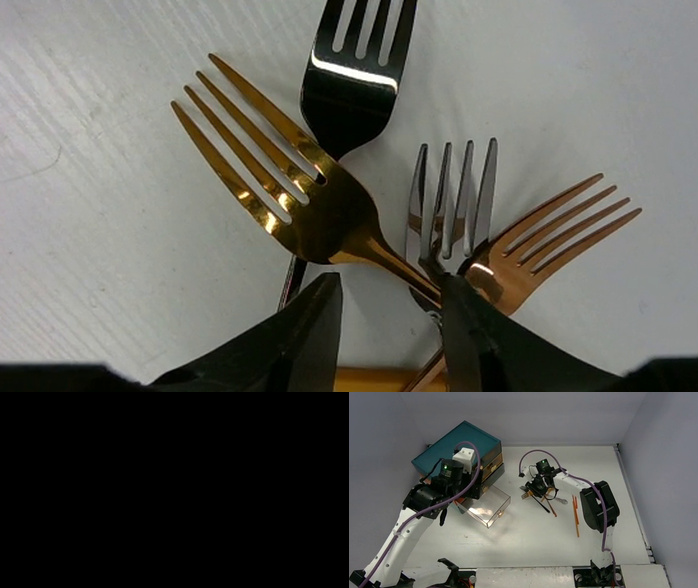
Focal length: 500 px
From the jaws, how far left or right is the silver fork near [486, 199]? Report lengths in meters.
right by 0.030 metres
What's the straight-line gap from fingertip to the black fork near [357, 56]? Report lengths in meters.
0.065 metres
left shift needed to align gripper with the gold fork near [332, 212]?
yes
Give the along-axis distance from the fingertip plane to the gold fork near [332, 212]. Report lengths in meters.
0.006 metres
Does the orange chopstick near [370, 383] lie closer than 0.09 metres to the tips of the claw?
yes
